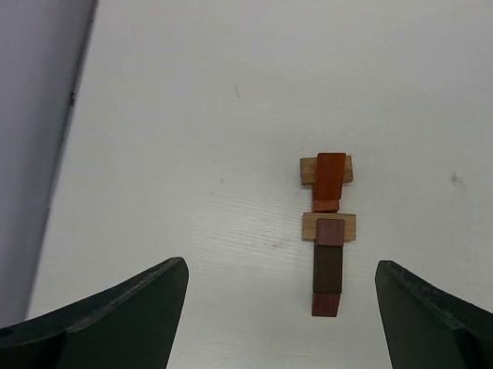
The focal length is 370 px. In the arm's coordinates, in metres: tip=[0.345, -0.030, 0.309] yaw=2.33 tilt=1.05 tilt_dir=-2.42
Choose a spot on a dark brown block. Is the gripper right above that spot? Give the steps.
Dark brown block: at (329, 257)
Spot straight below the gripper: (276, 279)
Gap right in the image ~ 0.058 m
Gap up in the image ~ 0.023 m
Image right, in the arm's axes = (cos(yaw), sin(yaw)) = (cos(2.33), sin(2.33)) = (-0.688, 0.725)
Image up, in the arm's axes = (-sin(yaw), cos(yaw)) = (-0.725, -0.688)
Move = gap right * image right + gap up * image up = 0.058 * (-0.688, 0.725) + 0.023 * (-0.725, -0.688) = (-0.057, 0.026) m
Goal = tip + move = (0.345, -0.030) + (-0.057, 0.026) = (0.288, -0.004) m
Length of the move = sqrt((-0.057)**2 + 0.026**2) = 0.063 m
Lined up (within 0.02 m)? 0.063 >= 0.02, so no
